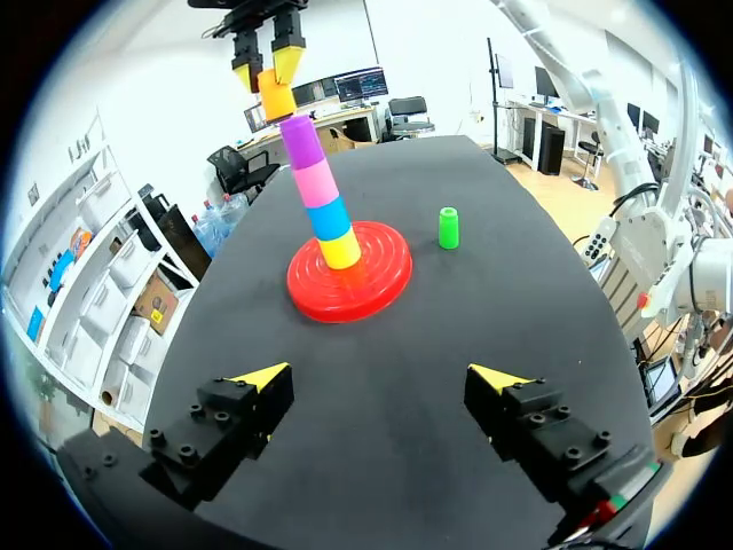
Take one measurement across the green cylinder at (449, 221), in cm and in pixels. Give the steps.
Real size ≈ 5.7 cm
Opposite edges: (449, 206), (449, 249)
Size in the image = 249 − 206 = 43 px
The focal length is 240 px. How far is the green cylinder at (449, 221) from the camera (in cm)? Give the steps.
Depth = focal length × real size ÷ size in the image = 240 × 5.7 ÷ 43 = 31.8 cm
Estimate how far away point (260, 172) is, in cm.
205.5
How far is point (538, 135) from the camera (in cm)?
178.3
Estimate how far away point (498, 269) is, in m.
0.282
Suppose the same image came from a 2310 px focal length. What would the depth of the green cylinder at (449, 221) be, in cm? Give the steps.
Depth = focal length × real size ÷ size in the image = 2310 × 5.7 ÷ 43 = 306.2 cm
